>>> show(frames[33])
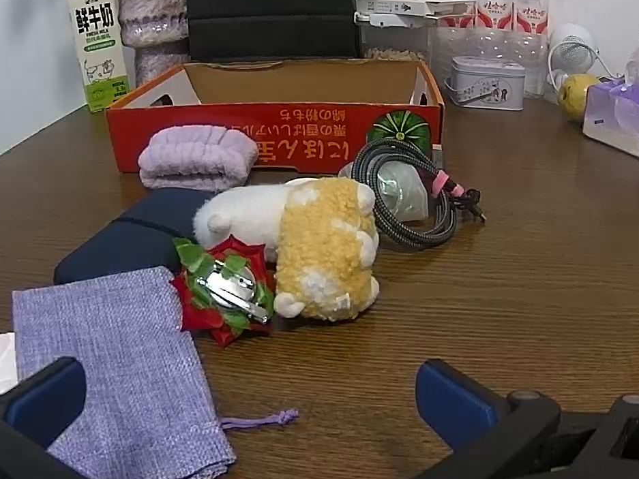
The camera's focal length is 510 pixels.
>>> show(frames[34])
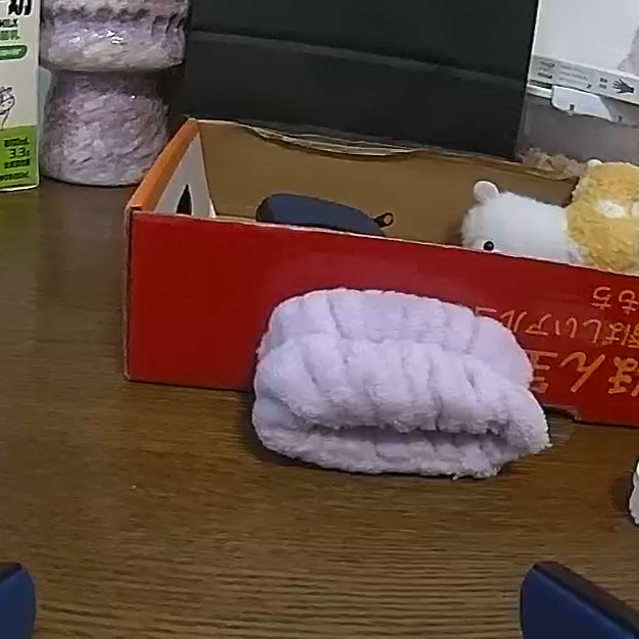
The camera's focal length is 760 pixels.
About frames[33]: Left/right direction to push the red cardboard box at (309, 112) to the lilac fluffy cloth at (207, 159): left.
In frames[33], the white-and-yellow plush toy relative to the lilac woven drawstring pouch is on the right.
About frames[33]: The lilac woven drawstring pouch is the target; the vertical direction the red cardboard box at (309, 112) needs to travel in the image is down.
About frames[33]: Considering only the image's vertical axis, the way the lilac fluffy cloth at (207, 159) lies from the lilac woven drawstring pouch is up.
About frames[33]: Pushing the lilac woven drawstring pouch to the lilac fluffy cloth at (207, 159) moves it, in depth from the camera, farther
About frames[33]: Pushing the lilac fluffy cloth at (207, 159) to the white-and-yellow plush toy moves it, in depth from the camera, closer
